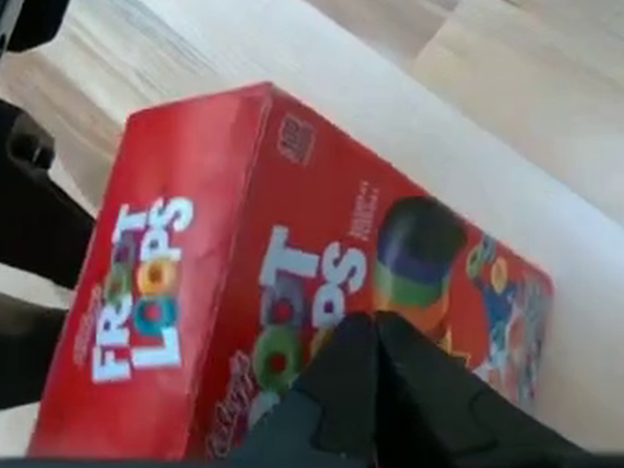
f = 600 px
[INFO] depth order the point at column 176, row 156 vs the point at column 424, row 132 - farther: the point at column 424, row 132
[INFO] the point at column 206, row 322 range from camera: 8.3 cm
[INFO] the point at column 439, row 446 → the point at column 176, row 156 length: 6.0 cm
